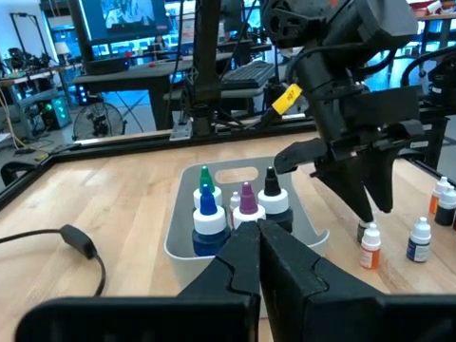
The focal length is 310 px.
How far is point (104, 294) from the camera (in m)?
0.328
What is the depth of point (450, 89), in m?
0.731
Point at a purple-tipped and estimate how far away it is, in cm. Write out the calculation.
Position in the image: (247, 196)
Edges: (248, 182), (248, 214)
Size in pixels = 214 - 182 = 32 px
Actual size ~ 2.6 cm
Depth = focal length * actual size / size in pixels = 310 * 2.6 / 32 = 25.2 cm
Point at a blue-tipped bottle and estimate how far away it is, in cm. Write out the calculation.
Position in the image: (211, 232)
Edges: (194, 220), (225, 220)
Size in pixels = 225 - 194 = 31 px
Actual size ~ 2.7 cm
Depth = focal length * actual size / size in pixels = 310 * 2.7 / 31 = 27.0 cm
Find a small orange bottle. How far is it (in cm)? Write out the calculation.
Position in the image: (371, 238)
Edges: (370, 223), (370, 268)
Size in pixels = 268 - 223 = 45 px
Actual size ~ 4.7 cm
Depth = focal length * actual size / size in pixels = 310 * 4.7 / 45 = 32.4 cm
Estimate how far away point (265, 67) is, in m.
1.206
